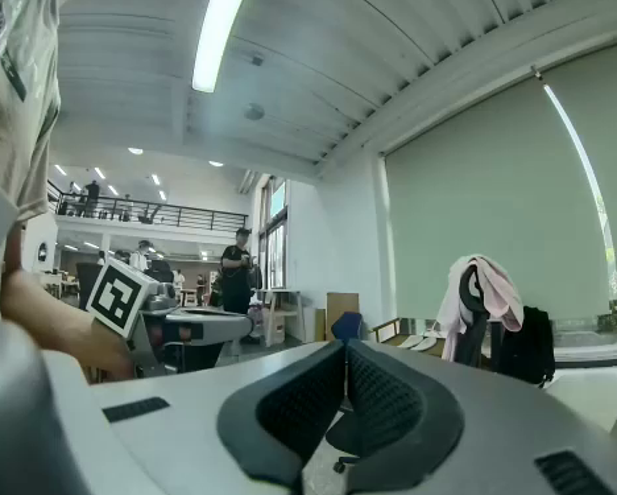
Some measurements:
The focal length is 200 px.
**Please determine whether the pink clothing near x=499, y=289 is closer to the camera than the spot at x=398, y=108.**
Yes

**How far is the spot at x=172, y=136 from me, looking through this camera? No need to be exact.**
208 centimeters

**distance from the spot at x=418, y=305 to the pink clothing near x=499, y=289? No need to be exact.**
127 centimeters

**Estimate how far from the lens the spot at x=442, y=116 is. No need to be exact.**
141 centimeters

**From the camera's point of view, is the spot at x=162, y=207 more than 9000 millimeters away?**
No

